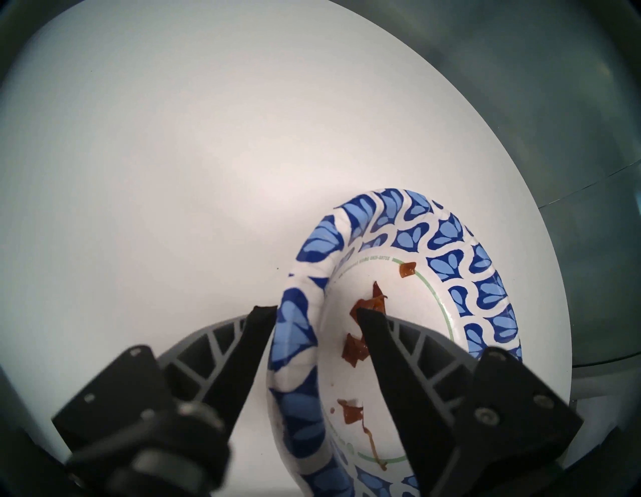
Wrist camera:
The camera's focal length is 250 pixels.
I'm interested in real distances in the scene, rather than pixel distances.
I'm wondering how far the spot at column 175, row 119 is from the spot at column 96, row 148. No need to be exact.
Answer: It's about 0.05 metres.
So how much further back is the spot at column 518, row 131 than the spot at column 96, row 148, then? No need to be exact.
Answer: Around 0.34 metres deeper.
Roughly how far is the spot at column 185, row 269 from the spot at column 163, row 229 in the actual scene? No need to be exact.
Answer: Just about 0.03 metres.
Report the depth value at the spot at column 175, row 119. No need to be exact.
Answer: 0.15 metres or so.
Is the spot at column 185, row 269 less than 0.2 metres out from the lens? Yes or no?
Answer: Yes.
